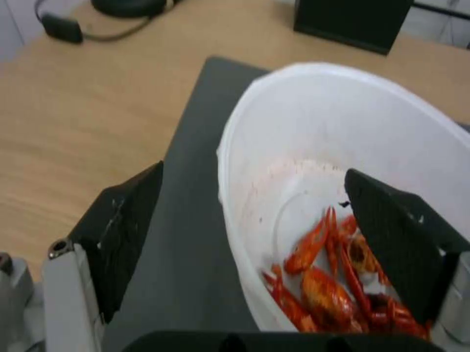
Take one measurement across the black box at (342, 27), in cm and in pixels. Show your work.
Actual span ≈ 20.3 cm
Edges: (294, 27), (400, 27)
Apparent span = 400 - 294 = 106 px
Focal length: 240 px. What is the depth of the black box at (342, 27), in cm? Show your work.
Depth = focal length * actual span / apparent span = 240 * 20.3 / 106 = 46.0 cm
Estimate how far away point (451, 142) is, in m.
0.221
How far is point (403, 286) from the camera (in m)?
0.089
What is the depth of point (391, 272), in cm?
9.4
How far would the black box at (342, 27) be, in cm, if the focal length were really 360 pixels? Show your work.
Depth = focal length * actual span / apparent span = 360 * 20.3 / 106 = 68.9 cm
